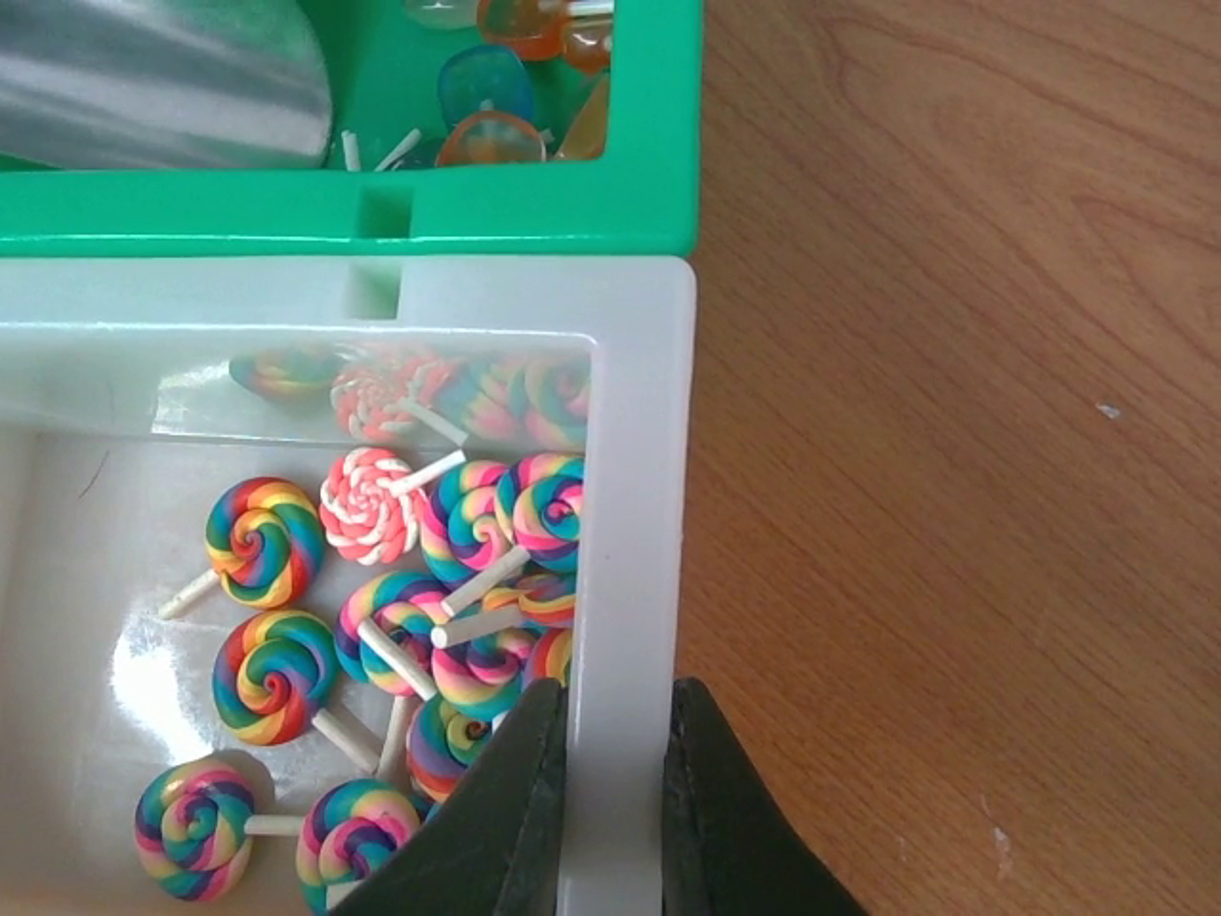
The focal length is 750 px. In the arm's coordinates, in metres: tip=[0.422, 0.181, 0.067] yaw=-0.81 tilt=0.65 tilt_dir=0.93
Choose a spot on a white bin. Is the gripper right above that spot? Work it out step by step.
White bin: pixel (128, 428)
Spot straight below the gripper: (619, 721)
Gap right in the picture ≈ -0.114 m
Gap up in the picture ≈ 0.052 m
Picture right, in the arm's axes = (cos(yaw), sin(yaw)) = (cos(-0.81), sin(-0.81)) = (0.689, -0.724)
Picture up, in the arm's axes = (-sin(yaw), cos(yaw)) = (0.724, 0.689)
Move = gap right × picture right + gap up × picture up = -0.114 × (0.689, -0.724) + 0.052 × (0.724, 0.689) = (-0.041, 0.118) m
New position = tip + move = (0.422, 0.181) + (-0.041, 0.118) = (0.381, 0.299) m
Length of the move = √((-0.041)² + 0.118²) = 0.125 m
Lined up (within 0.02 m)? 0.125 ≥ 0.02, so no
